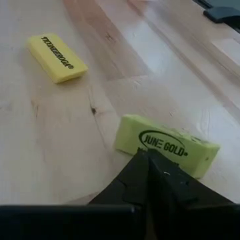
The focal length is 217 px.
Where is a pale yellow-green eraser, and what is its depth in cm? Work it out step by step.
Pixel: (167, 145)
Edges: (118, 129), (211, 163)
Size in the image = √((211 − 118)² + (163 − 129)²) = 99 px
Actual size ≈ 4.7 cm
Distance = focal length × actual size / size in the image = 217 × 4.7 / 99 = 10.3 cm
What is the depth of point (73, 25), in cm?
17.0
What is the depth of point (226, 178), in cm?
10.6
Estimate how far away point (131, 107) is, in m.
0.126
